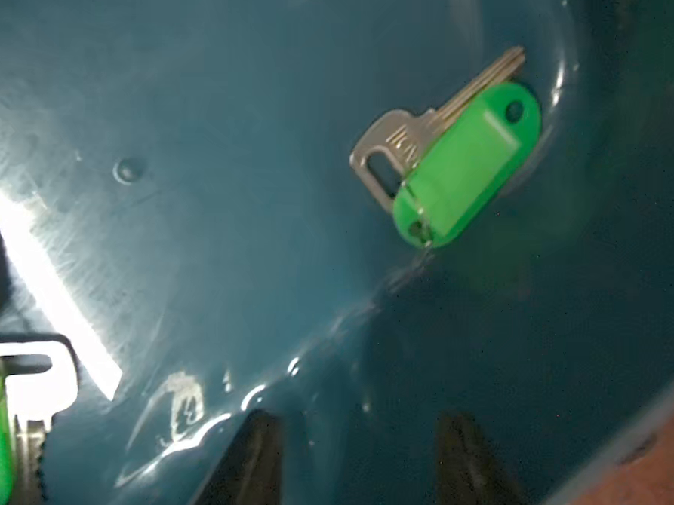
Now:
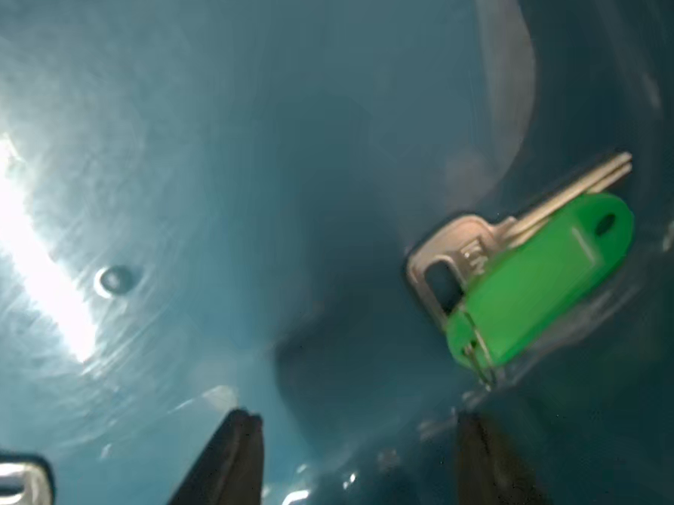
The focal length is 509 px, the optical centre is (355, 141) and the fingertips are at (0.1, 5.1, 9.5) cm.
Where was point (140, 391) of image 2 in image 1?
[154, 270]
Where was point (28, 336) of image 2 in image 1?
[66, 223]
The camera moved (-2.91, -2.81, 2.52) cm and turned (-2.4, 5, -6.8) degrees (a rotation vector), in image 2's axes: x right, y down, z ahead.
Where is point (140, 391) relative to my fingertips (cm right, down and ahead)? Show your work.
In image 1: (154, 270)
Lens distortion: small
With the camera's turn undone = (154, 270) rotated by (2.4, -5, 6.8) degrees = (90, 224)
Disparity in y = 224 - 391 = -167 px
Pixels from centre = 224 - 141 = 83 px
Depth = (focal length · move down - pixels from centre · move ahead) / disparity = (509 · (-2.81) - 83 · 2.52) / (-167) = (-1430.29 - 209.16) / (-167) = -1639.45 / (-167) = 9.8 cm
Right of the camera ≈ -4.1 cm
Down from the camera ≈ 4.5 cm
From the fingertips = (right, down, depth) - fingertips = (-4.1, 4.5, 9.8) - (0.1, 5.1, 9.5) = (-4.2, -0.6, 0.3) cm
If I closed now, would that point be between the fingertips? maybe
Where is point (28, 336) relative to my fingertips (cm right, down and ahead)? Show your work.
In image 1: (66, 223)
Lens distortion: small
With the camera's turn undone = (66, 223) rotated by (2.4, -5, 6.8) degrees = (-1, 166)
Disparity in y = 166 - 336 = -170 px
Pixels from centre = 166 - 141 = 25 px
Depth = (focal length · move down - pixels from centre · move ahead) / disparity = (509 · (-2.81) - 25 · 2.52) / (-170) = (-1430.29 - 63) / (-170) = -1493.29 / (-170) = 8.8 cm
Right of the camera ≈ -5.6 cm
Down from the camera ≈ 3.1 cm
From the fingertips = (right, down, depth) - fingertips = (-5.6, 3.1, 8.8) - (0.1, 5.1, 9.5) = (-5.7, -2.0, -0.7) cm
If I closed now, would that point be between the fingertips? no
